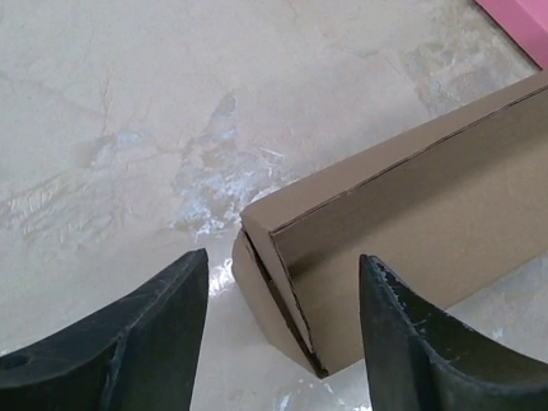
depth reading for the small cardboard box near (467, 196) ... 8 inches
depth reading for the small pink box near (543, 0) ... 17 inches
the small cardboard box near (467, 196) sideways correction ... right 3 inches
